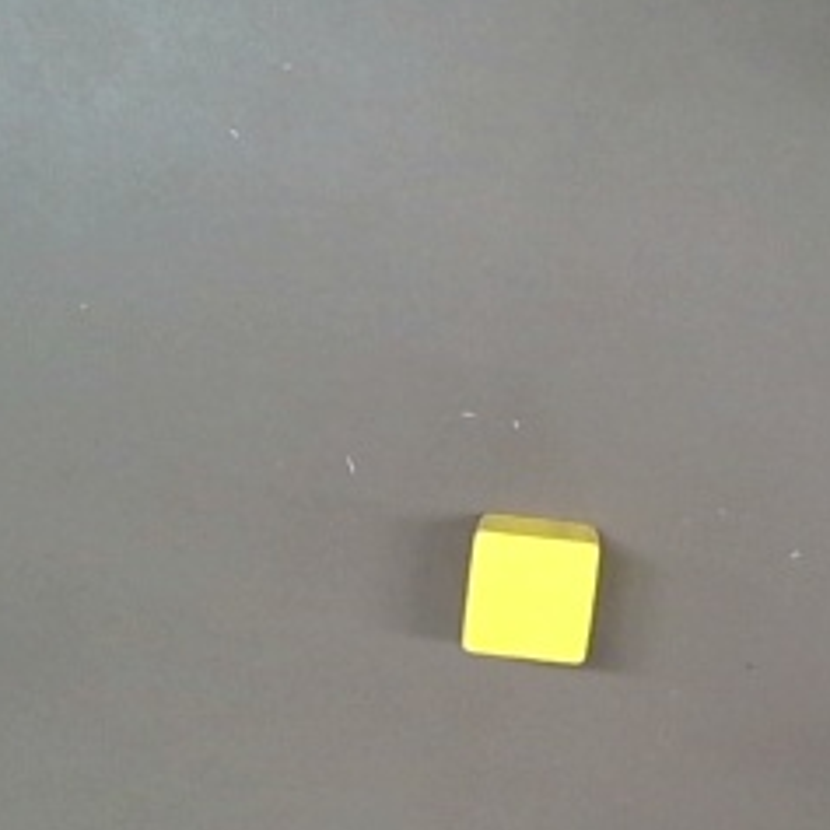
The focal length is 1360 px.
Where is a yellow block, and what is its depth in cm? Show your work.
Location: (537, 572)
Edge pixels: (523, 656), (541, 520)
Size in pixels = √((541 - 523)² + (656 - 520)²) = 137 px
Real size ≈ 5.5 cm
Distance = focal length × real size / size in pixels = 1360 × 5.5 / 137 = 54.6 cm
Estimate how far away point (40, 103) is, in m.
0.549
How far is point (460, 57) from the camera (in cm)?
54.6
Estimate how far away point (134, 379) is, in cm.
56.8
